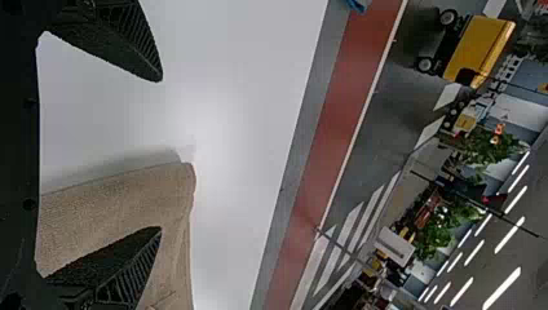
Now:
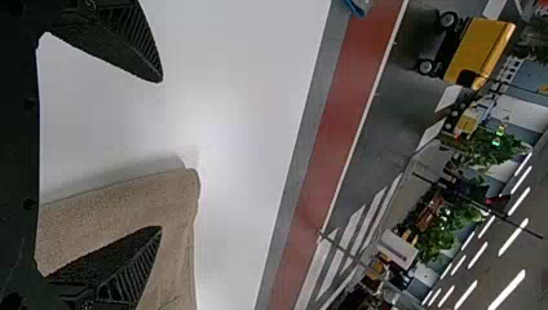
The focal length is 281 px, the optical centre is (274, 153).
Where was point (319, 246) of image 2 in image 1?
[317, 242]
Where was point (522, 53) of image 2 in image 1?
[522, 52]
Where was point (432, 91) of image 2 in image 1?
[431, 89]
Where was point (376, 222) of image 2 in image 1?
[374, 220]
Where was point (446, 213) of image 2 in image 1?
[443, 211]
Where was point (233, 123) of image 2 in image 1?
[229, 117]
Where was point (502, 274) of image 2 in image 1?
[497, 272]
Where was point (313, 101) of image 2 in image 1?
[312, 98]
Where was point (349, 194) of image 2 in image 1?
[347, 191]
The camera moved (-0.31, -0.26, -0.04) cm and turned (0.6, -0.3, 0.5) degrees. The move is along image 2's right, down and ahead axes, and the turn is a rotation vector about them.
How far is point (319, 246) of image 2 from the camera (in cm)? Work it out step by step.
Match in image 1: (317, 242)
Lens distortion: small
Without the rotation = (317, 242) rotated by (-0.6, 0.3, -0.5) degrees = (319, 245)
Shift in y = 245 − 246 = -1 px, too small to triangulate
Depth ≈ 376.3 cm
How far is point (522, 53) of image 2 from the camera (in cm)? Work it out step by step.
Match in image 1: (522, 52)
Lens distortion: small
Without the rotation = (522, 52) rotated by (-0.6, 0.3, -0.5) degrees = (523, 53)
Shift in x = 523 − 522 = 1 px, too small to triangulate
Depth ≈ 1050.9 cm
